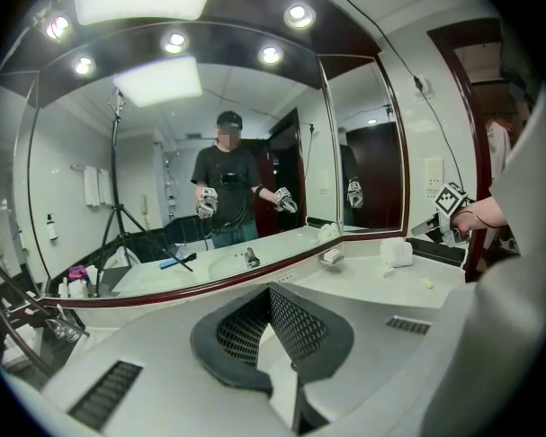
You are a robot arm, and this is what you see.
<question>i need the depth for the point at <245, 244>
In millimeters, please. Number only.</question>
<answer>1026</answer>
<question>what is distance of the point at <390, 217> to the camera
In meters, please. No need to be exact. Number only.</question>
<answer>0.73</answer>
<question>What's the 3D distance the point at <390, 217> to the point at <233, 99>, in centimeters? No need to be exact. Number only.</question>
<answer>170</answer>
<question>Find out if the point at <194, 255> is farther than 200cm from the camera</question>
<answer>No</answer>
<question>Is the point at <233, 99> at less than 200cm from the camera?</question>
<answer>Yes</answer>
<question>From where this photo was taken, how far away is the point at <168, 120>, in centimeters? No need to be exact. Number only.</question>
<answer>113</answer>
